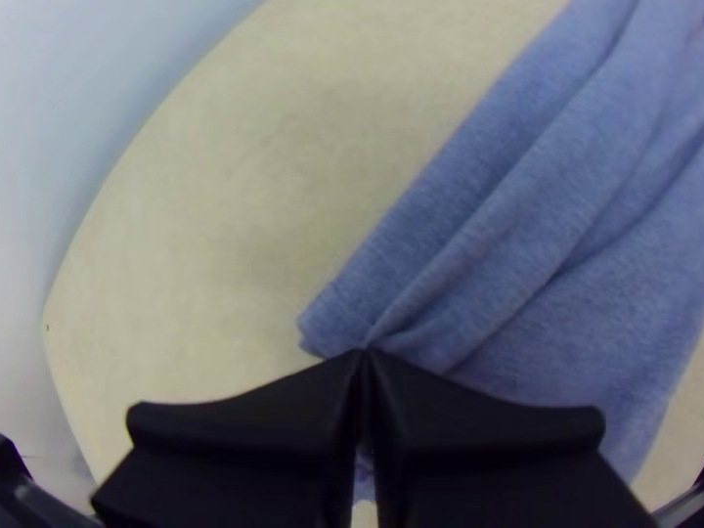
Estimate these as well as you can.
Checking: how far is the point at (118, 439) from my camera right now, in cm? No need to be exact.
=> The camera is 18cm from the point at (118, 439).
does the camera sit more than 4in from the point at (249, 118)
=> Yes
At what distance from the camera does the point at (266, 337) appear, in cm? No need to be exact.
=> Depth: 16cm.
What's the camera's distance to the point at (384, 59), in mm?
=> About 170mm from the camera.
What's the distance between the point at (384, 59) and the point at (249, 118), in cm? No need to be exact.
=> About 9cm.
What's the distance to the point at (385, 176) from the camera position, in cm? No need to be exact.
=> Its depth is about 15cm.
